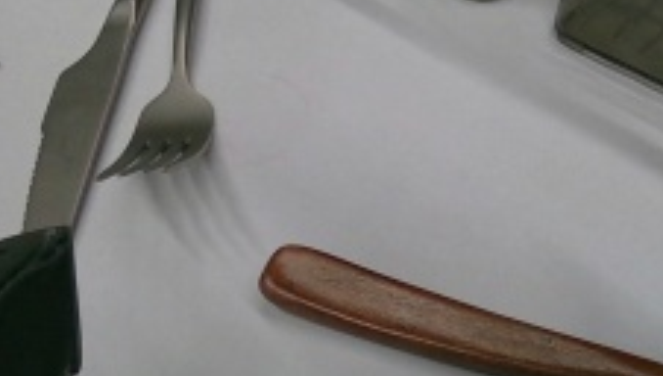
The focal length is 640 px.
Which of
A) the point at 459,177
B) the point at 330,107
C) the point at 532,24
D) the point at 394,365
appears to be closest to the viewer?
the point at 394,365

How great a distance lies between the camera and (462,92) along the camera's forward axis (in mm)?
194

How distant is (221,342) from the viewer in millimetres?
145

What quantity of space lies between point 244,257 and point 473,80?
0.298ft

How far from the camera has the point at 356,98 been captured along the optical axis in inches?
7.68

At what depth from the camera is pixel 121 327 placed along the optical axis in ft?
0.485

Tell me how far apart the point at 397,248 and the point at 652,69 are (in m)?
0.099

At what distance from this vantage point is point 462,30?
0.213m

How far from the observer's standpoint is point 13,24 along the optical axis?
22.8 cm

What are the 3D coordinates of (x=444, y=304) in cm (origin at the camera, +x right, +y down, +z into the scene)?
(2.5, 2.6, 14.3)

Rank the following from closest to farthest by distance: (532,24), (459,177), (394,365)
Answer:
(394,365) < (459,177) < (532,24)

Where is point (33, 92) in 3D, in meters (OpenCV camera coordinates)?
(-0.096, -0.031, 0.203)

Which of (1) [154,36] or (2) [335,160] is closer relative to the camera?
(2) [335,160]

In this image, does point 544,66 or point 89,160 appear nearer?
point 89,160

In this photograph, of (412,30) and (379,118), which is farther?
(412,30)

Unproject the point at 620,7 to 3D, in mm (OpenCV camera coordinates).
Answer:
(84, -52, 188)

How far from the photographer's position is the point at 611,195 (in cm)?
16.7

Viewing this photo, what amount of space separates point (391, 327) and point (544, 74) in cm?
10.1

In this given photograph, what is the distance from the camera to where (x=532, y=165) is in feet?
0.574

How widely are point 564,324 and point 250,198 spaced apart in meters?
0.084

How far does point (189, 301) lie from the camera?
152 millimetres

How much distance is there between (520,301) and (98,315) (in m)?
0.099
